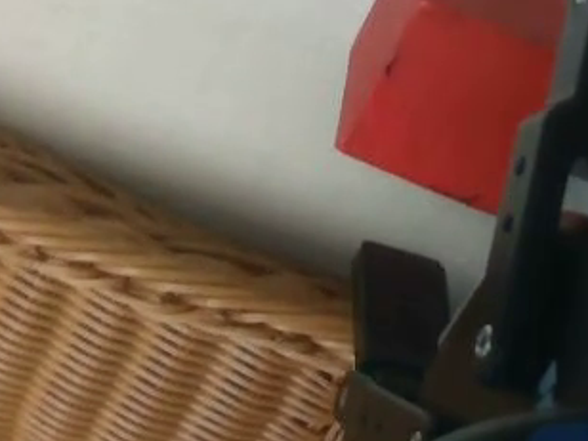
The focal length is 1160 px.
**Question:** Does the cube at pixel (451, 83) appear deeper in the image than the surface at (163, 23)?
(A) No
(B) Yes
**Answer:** A

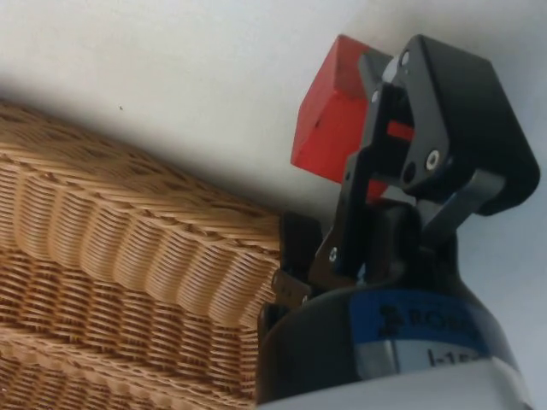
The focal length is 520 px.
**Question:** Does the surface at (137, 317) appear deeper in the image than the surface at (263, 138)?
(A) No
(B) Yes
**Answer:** B

